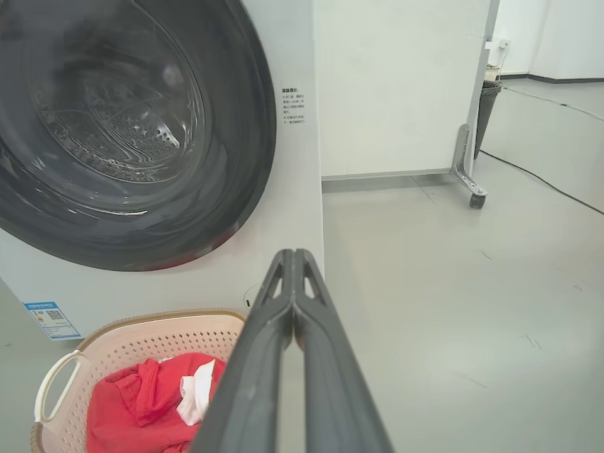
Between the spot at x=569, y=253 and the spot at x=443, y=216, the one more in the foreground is the spot at x=569, y=253.
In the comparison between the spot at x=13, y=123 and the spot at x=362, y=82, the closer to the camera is the spot at x=13, y=123.
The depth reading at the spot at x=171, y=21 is 37.3 cm.
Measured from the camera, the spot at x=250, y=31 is 37.8 cm away.
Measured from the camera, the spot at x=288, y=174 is 49.2 cm away.
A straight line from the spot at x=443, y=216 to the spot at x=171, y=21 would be 94.4 cm long.
